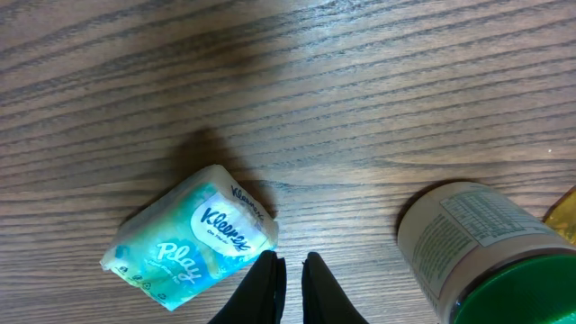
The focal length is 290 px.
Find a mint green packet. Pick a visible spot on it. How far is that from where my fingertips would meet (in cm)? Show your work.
Where the fingertips would meet: at (285, 266), depth ≈ 9.5 cm
Mint green packet: at (207, 229), depth ≈ 13.5 cm
Forward = object depth - fingertip depth = 13.5 - 9.5 = 4.0 cm
Right of the fingertips ≈ -3.7 cm
Down from the fingertips ≈ -0.3 cm
Straight-line distance = √(forward² + right² + down²) = √(4.0² + (-3.7)² + (-0.3)²) = 5.5 cm
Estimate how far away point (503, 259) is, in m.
0.115
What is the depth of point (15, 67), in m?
0.127
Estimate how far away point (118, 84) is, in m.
0.133
